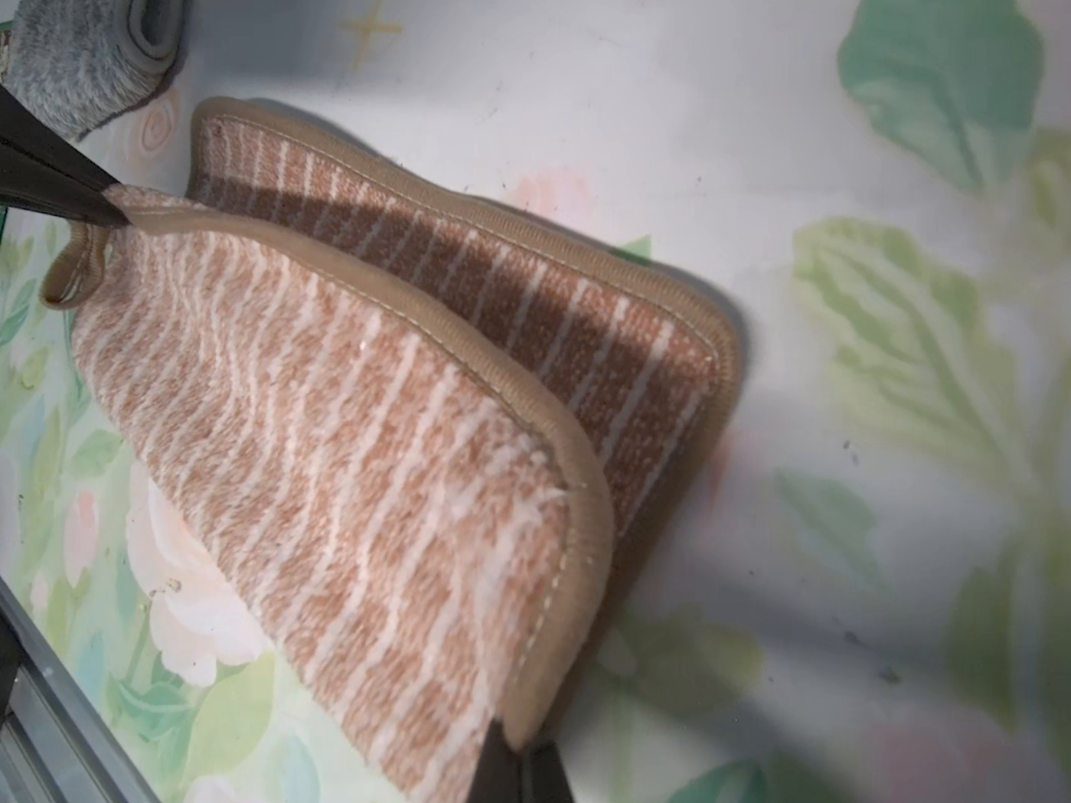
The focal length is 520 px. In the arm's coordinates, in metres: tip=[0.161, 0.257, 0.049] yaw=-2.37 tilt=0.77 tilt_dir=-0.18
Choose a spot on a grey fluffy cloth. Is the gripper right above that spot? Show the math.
Grey fluffy cloth: pixel (97, 19)
Spot straight below the gripper: (581, 678)
Error right in the image ≈ -0.227 m
Error up in the image ≈ 0.251 m
Image right, in the arm's axes = (cos(yaw), sin(yaw)) = (cos(-2.37), sin(-2.37)) = (-0.717, -0.697)
Image up, in the arm's axes = (-sin(yaw), cos(yaw)) = (0.697, -0.717)
Move = error right * image right + error up * image up = -0.227 * (-0.717, -0.697) + 0.251 * (0.697, -0.717) = (0.338, -0.022) m
Goal = tip + move = (0.161, 0.257) + (0.338, -0.022) = (0.499, 0.235) m
Distance to move = sqrt(0.338^2 + (-0.022)^2) = 0.339 m
Lined up (within 0.02 m)? 0.339 >= 0.02, so no
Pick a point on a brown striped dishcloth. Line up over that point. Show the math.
Brown striped dishcloth: pixel (633, 348)
Spot straight below the gripper: (581, 678)
Error right in the image ≈ 0.017 m
Error up in the image ≈ 0.074 m
Image right, in the arm's axes = (cos(yaw), sin(yaw)) = (cos(-2.37), sin(-2.37)) = (-0.717, -0.697)
Image up, in the arm's axes = (-sin(yaw), cos(yaw)) = (0.697, -0.717)
Move = error right * image right + error up * image up = 0.017 * (-0.717, -0.697) + 0.074 * (0.697, -0.717) = (0.039, -0.065) m
Goal = tip + move = (0.161, 0.257) + (0.039, -0.065) = (0.200, 0.192) m
Distance to move = sqrt(0.039^2 + (-0.065)^2) = 0.076 m
Lined up to begin with (within 0.02 m)? 0.076 >= 0.02, so no
